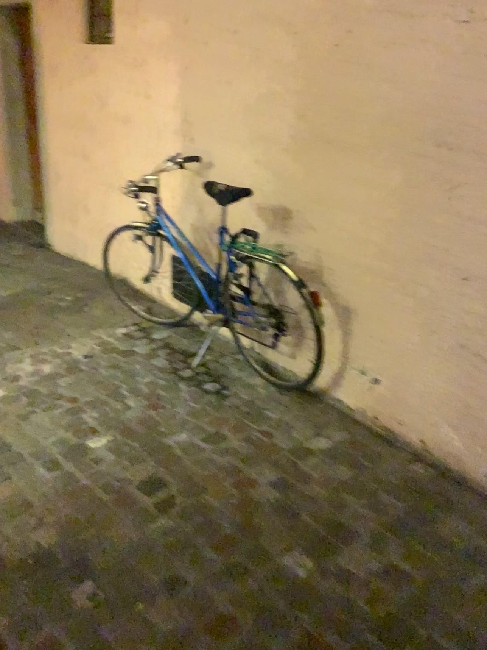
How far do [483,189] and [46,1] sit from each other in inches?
154

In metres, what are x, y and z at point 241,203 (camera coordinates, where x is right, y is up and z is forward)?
(-0.01, 0.61, 3.00)

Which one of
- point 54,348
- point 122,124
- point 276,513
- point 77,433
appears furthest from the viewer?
point 122,124

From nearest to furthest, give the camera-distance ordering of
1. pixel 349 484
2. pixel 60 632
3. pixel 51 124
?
1. pixel 60 632
2. pixel 349 484
3. pixel 51 124

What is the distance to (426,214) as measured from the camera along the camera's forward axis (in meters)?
2.15

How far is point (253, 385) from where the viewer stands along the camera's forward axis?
2.95 meters

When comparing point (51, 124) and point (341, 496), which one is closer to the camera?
point (341, 496)

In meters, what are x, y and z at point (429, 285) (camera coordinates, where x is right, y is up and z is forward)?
(0.68, 0.14, 2.19)

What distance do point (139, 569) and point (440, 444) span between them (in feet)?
3.84

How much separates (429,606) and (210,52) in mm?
2704

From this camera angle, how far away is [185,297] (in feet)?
12.7

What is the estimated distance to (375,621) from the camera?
5.19 feet

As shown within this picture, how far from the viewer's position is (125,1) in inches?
149

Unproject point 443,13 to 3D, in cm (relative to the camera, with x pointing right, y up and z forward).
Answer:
(65, 101, 193)

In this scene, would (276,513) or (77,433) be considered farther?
(77,433)

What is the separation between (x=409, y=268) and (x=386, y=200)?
0.91 ft

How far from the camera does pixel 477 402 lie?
2.10 metres

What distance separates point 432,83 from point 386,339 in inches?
38.0

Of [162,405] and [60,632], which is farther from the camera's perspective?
[162,405]

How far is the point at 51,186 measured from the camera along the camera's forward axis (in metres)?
4.92

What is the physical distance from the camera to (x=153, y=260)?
3.83 meters

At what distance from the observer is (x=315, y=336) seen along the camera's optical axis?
9.24ft

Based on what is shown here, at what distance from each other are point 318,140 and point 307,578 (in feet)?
5.63
